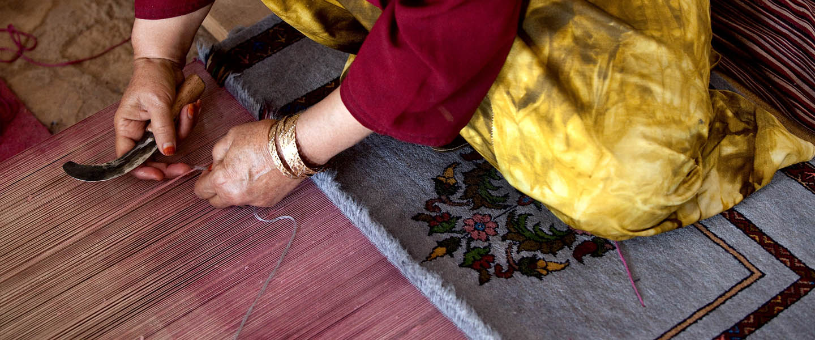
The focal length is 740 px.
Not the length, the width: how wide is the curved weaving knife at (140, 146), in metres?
0.021 metres.
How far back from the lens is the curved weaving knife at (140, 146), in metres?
0.844 metres.
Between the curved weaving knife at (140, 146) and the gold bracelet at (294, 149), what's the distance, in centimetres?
21.9 centimetres.
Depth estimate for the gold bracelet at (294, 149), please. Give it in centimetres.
73.7 centimetres.
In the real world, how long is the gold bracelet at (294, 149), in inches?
2.3 inches.
